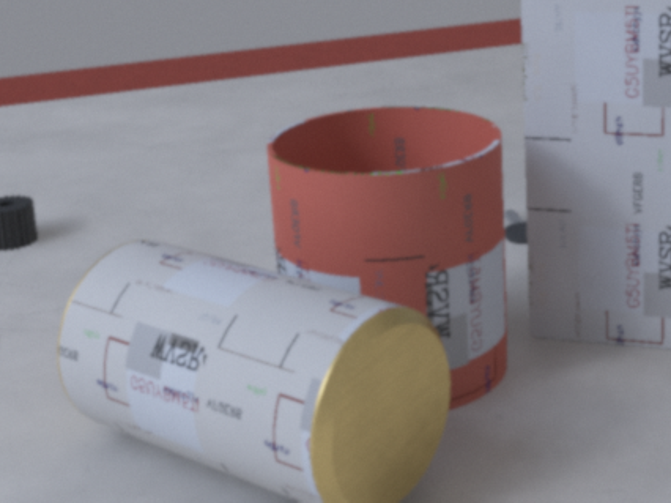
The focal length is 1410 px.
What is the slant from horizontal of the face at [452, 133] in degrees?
90°

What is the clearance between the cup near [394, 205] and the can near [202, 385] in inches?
0.2 in

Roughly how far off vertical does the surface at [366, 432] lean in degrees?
0°

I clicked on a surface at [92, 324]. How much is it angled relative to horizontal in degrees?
58°

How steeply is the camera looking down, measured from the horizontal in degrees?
21°

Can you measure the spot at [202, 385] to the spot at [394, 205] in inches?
3.5 in

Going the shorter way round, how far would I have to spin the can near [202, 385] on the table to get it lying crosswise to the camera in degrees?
40°

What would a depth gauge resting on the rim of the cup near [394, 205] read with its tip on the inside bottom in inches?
3.4 in

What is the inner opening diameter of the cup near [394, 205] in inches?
3.2 in

